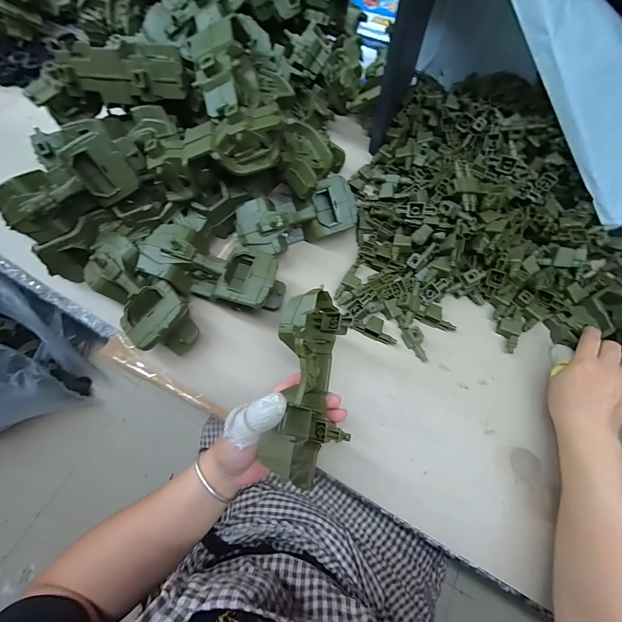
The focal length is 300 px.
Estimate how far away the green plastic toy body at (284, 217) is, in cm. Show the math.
Edge pixels: (236, 235), (355, 200)
Real span ≈ 18.3 cm
Span in the image = √((355 - 236)² + (235 - 200)²) = 124 px
Distance = focal length · real span / span in the image = 300 · 18.3 / 124 = 44.3 cm
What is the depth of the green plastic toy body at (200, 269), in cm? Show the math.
Edge pixels: (140, 243), (285, 291)
Real span ≈ 20.5 cm
Span in the image = √((285 - 140)² + (291 - 243)²) = 153 px
Distance = focal length · real span / span in the image = 300 · 20.5 / 153 = 40.2 cm
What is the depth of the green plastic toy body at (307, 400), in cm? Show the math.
Edge pixels: (328, 292), (297, 486)
Real span ≈ 19.4 cm
Span in the image = √((328 - 297)² + (486 - 292)²) = 196 px
Distance = focal length · real span / span in the image = 300 · 19.4 / 196 = 29.7 cm
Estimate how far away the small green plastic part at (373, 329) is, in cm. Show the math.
Edge pixels: (351, 321), (396, 341)
Real span ≈ 6.7 cm
Span in the image = √((396 - 351)² + (341 - 321)²) = 49 px
Distance = focal length · real span / span in the image = 300 · 6.7 / 49 = 41.0 cm
